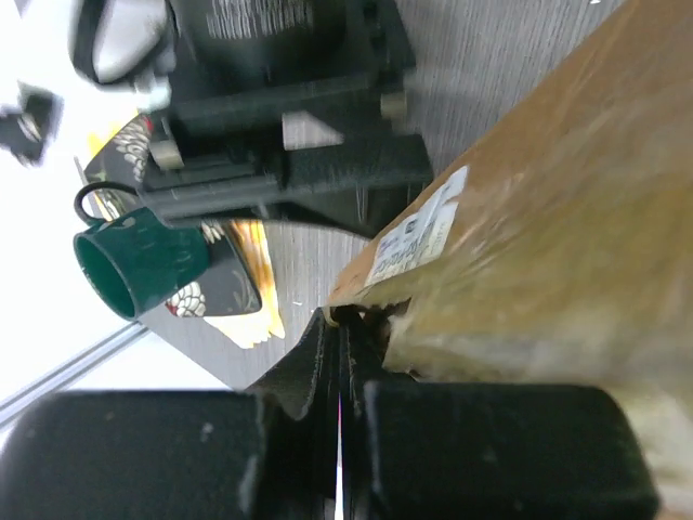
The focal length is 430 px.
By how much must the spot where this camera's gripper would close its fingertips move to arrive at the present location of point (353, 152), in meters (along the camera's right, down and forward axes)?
(0.006, -0.058, 0.003)

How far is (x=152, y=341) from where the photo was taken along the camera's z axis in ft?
2.421

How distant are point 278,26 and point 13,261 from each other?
1.963 ft

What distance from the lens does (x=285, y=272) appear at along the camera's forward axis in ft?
1.259

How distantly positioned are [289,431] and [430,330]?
0.189 feet

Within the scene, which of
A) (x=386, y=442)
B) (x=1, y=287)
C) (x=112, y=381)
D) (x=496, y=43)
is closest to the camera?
(x=386, y=442)

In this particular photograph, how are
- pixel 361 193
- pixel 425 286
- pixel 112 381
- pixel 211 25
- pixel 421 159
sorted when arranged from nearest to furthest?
pixel 425 286 < pixel 211 25 < pixel 421 159 < pixel 361 193 < pixel 112 381

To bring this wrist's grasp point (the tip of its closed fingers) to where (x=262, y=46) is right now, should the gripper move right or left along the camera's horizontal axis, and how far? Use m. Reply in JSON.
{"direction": "left", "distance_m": 0.023}

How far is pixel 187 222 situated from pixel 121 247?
22.1 centimetres

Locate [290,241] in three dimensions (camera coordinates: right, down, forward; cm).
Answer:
(-4.7, -1.8, 35.7)

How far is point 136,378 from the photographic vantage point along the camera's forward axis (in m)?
0.683

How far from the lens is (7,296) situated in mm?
561

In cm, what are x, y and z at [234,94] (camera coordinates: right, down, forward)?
(-3.7, -5.5, 13.8)

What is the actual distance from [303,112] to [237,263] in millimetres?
265

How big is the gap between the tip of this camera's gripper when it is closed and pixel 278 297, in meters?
0.268

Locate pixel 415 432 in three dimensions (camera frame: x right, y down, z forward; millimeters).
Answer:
(5, 13, 32)

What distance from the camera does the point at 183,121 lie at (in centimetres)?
13.9

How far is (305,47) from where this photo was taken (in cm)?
13.5

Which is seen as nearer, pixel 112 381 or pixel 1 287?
pixel 1 287

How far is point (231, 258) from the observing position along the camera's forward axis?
1.269ft

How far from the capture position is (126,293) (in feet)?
1.291

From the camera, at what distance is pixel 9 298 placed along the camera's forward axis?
0.565m

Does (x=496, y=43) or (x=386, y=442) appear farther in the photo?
(x=496, y=43)

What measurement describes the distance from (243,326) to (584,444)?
1.466 ft

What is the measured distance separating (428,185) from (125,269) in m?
0.284

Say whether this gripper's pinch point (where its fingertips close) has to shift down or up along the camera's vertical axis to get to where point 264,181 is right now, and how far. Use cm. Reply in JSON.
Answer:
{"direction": "up", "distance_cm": 4.5}

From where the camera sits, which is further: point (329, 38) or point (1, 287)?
point (1, 287)
